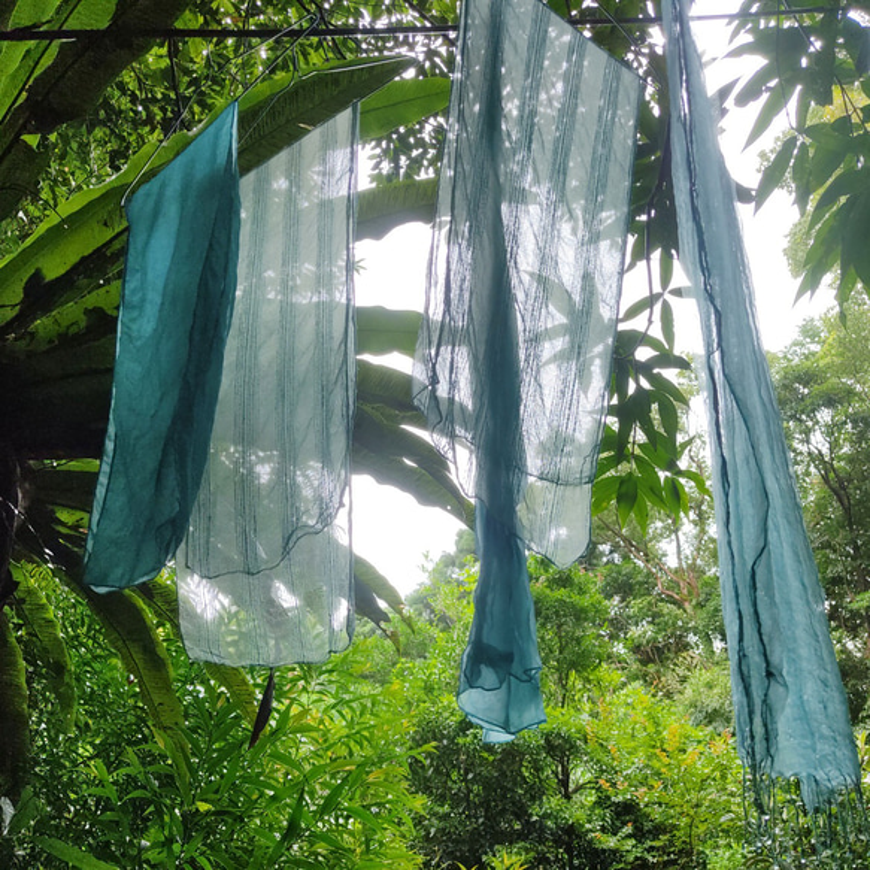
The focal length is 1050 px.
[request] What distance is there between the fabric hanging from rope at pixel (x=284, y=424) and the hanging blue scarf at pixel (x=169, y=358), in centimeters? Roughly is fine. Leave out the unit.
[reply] 26
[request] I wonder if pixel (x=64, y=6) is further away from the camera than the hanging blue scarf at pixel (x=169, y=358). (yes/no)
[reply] Yes.
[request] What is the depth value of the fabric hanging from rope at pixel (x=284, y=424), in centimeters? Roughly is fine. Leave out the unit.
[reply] 173
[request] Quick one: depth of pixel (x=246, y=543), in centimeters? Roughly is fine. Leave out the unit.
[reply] 169
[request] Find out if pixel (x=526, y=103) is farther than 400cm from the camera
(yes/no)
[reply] No.
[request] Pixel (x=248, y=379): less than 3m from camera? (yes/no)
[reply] Yes.
